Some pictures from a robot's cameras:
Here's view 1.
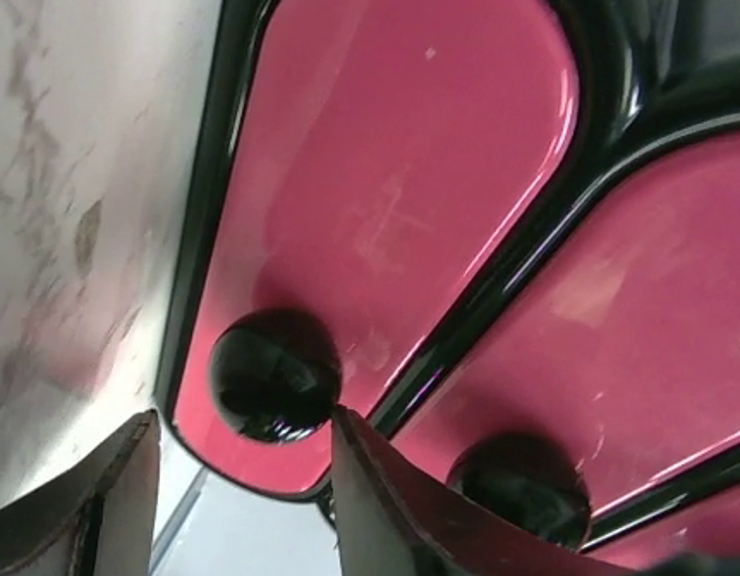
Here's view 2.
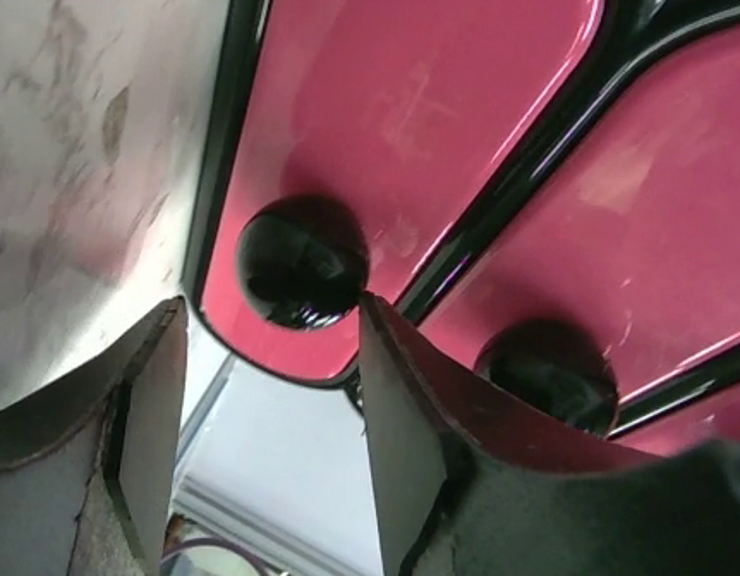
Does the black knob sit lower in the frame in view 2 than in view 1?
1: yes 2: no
2
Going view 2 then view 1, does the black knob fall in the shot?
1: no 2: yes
2
